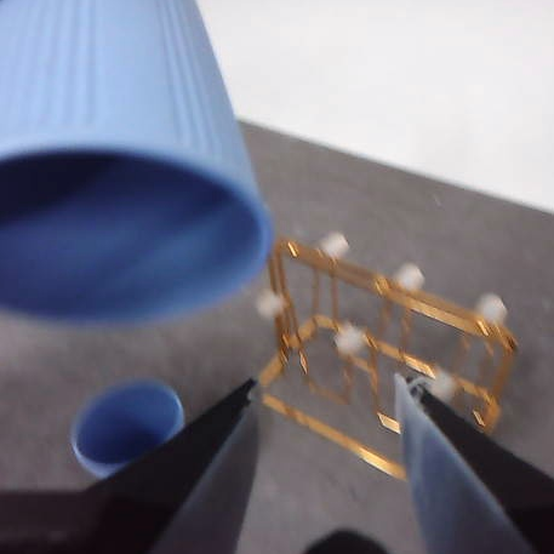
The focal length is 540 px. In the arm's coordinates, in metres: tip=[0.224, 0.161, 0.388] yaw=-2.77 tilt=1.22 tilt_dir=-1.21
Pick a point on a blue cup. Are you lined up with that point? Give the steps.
Blue cup: pixel (136, 416)
Where the gripper would land, going straight down: below the image
Error right in the image ≈ -0.165 m
Error up in the image ≈ 0.201 m
Image right, in the arm's axes = (cos(yaw), sin(yaw)) = (cos(-2.77), sin(-2.77)) = (-0.932, -0.363)
Image up, in the arm's axes = (-sin(yaw), cos(yaw)) = (0.363, -0.932)
Move = error right * image right + error up * image up = -0.165 * (-0.932, -0.363) + 0.201 * (0.363, -0.932) = (0.227, -0.127) m
New position = tip + move = (0.224, 0.161) + (0.227, -0.127) = (0.451, 0.034) m
Distance to move = sqrt(0.227^2 + (-0.127)^2) = 0.260 m
Lined up (within 0.02 m)? 0.260 >= 0.02, so no
